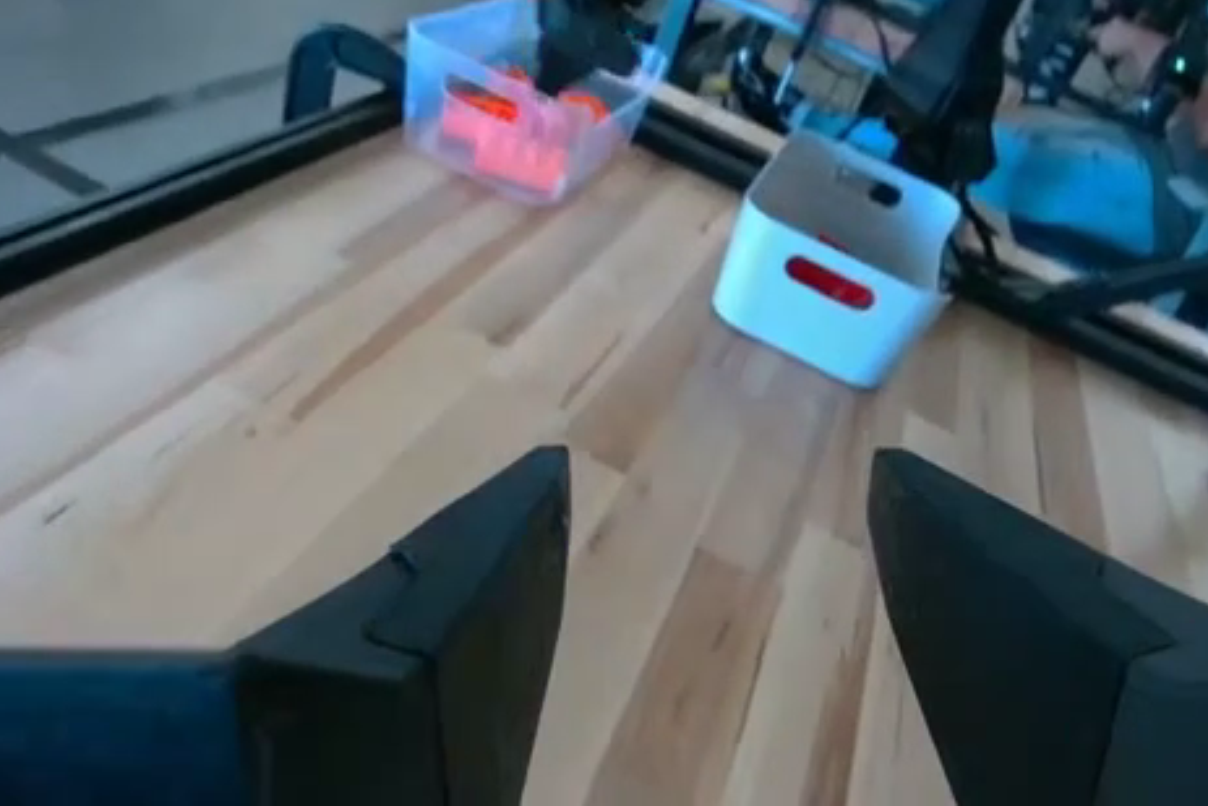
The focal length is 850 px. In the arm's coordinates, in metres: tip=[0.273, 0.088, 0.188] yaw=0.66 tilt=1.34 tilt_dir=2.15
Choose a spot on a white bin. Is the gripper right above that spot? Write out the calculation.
White bin: pixel (828, 288)
Spot straight below the gripper: below the image
Offset right in the image ≈ 0.144 m
Offset up in the image ≈ 0.363 m
Image right, in the arm's axes = (cos(yaw), sin(yaw)) = (cos(0.66), sin(0.66)) = (0.790, 0.613)
Image up, in the arm's axes = (-sin(yaw), cos(yaw)) = (-0.613, 0.790)
Move = offset right · image right + offset up · image up = 0.144 · (0.790, 0.613) + 0.363 · (-0.613, 0.790) = (-0.109, 0.375) m
Goal = tip + move = (0.273, 0.088) + (-0.109, 0.375) = (0.164, 0.463) m
Length of the move = √((-0.109)² + 0.375²) = 0.391 m
Lined up (within 0.02 m)? 0.391 ≥ 0.02, so no
